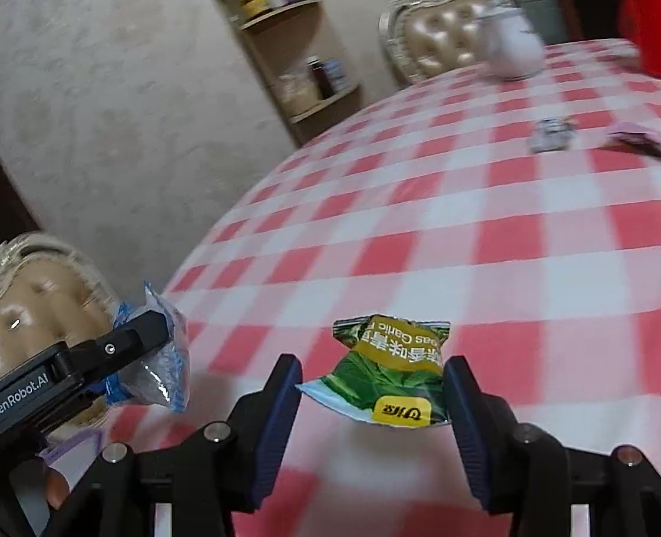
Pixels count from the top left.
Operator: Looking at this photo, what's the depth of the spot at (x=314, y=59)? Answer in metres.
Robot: around 1.069 metres
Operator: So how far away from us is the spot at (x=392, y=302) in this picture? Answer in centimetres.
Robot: around 26.2 centimetres
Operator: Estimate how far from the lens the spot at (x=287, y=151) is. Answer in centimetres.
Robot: around 107.0 centimetres
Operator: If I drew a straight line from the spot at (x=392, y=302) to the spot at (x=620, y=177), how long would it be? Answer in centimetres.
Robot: around 22.9 centimetres
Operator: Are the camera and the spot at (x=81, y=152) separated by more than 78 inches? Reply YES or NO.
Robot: NO
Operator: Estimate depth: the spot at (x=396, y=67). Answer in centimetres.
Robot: around 122.5 centimetres
